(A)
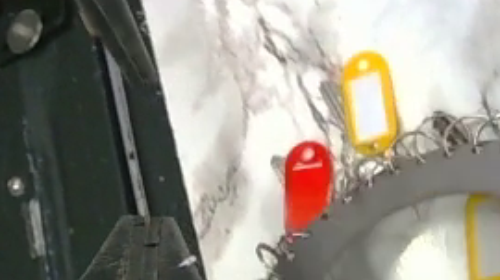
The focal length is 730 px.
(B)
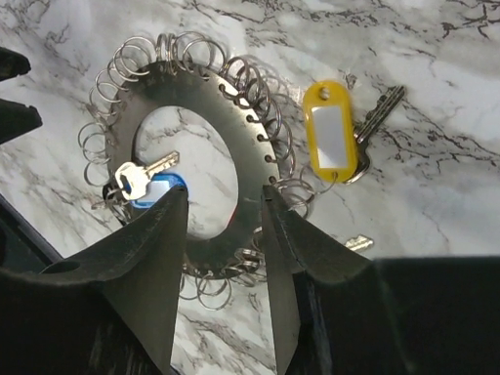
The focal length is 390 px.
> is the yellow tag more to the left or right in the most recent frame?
right
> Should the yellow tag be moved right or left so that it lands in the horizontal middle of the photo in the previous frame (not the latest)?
left
